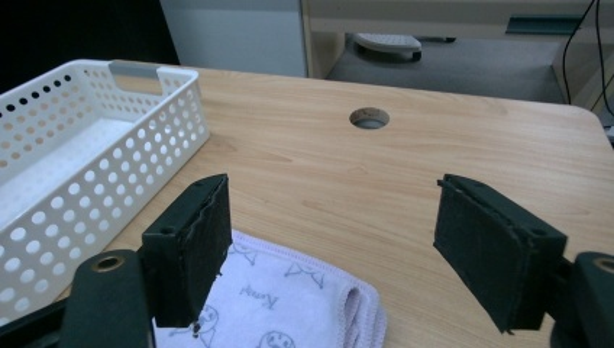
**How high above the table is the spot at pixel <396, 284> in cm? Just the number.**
0.0

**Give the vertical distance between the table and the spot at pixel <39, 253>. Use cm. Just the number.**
4.5

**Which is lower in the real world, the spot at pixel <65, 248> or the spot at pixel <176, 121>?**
spot at pixel <65, 248>

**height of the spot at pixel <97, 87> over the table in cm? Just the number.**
5.0

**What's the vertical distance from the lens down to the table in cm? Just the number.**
22.4

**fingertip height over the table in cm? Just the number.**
14.2

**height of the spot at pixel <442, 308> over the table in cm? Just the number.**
0.0

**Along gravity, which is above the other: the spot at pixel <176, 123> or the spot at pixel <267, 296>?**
spot at pixel <176, 123>

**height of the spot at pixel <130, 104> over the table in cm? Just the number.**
3.1

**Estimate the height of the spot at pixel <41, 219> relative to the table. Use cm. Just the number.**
6.6

